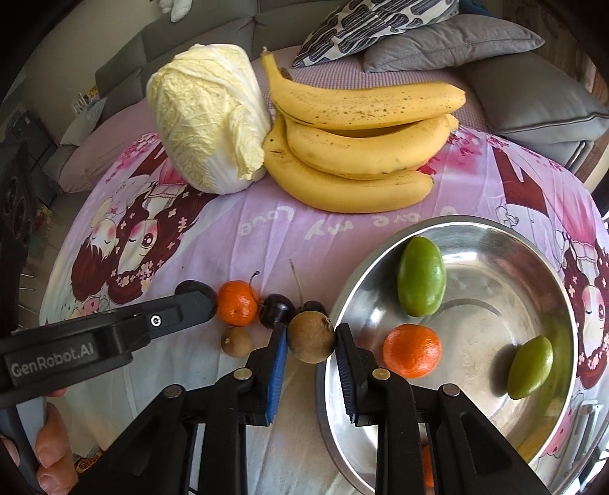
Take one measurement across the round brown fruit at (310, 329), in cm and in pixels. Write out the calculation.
Actual size ≈ 2.8 cm
Endpoints: (310, 310), (312, 364)
Size in pixels = √((312 - 310)² + (364 - 310)²) = 54 px
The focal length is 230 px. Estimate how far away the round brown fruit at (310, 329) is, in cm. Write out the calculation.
Depth = focal length · actual size / size in pixels = 230 · 2.8 / 54 = 11.9 cm
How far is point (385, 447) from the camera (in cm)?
4.7
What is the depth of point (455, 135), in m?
0.24
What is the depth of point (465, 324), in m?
0.16
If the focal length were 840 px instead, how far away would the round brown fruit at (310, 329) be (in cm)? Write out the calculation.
Depth = focal length · actual size / size in pixels = 840 · 2.8 / 54 = 43.6 cm
